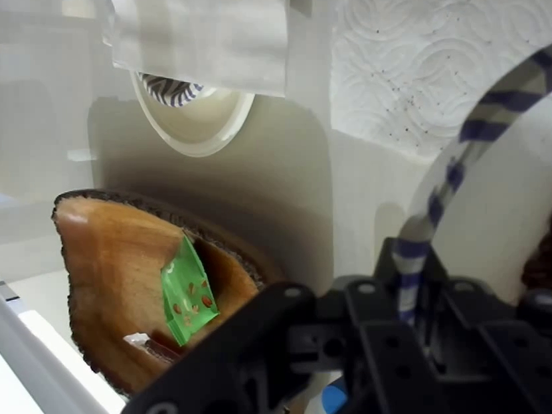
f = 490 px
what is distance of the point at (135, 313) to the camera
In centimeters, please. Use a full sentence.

From the viewpoint of this photo, the point at (135, 313) is 64.1 cm away.

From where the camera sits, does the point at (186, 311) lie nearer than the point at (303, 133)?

no

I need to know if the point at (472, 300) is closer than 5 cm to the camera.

no

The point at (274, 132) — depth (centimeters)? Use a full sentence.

As far as I can tell, the point at (274, 132) is 41.1 cm from the camera.

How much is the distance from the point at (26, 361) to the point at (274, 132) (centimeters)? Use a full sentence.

As the crow flies, the point at (26, 361) to the point at (274, 132) is 93.7 cm.

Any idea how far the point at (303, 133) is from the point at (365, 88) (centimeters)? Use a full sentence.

In the real scene, the point at (303, 133) and the point at (365, 88) are separated by 6.9 cm, point to point.

